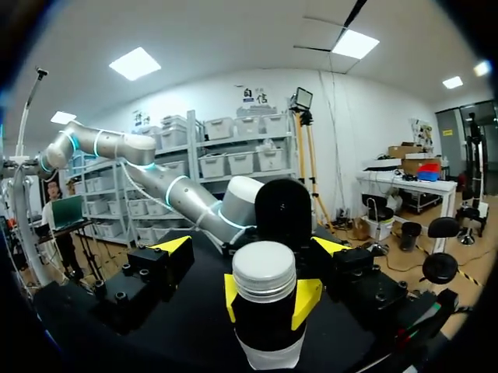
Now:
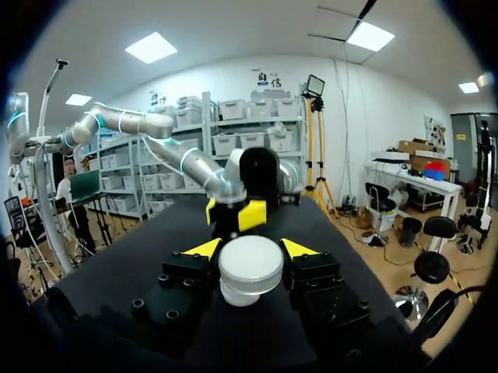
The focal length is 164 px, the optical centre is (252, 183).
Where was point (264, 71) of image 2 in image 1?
[249, 87]
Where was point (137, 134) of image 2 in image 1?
[115, 158]
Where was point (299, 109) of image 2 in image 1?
[288, 124]
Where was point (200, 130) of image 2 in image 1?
[185, 151]
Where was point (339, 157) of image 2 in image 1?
[330, 170]
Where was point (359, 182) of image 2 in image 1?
[352, 193]
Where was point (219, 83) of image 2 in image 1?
[203, 101]
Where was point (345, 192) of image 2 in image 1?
[339, 205]
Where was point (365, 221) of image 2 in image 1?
[362, 232]
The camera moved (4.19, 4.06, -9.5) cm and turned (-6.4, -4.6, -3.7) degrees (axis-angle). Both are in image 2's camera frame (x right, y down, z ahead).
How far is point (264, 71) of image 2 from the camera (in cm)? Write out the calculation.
Same point in image 1: (249, 87)
Lens distortion: too large to triangulate
Depth ≈ 213.7 cm
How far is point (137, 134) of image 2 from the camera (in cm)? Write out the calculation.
Same point in image 1: (115, 158)
Lens distortion: too large to triangulate
Depth ≈ 51.5 cm
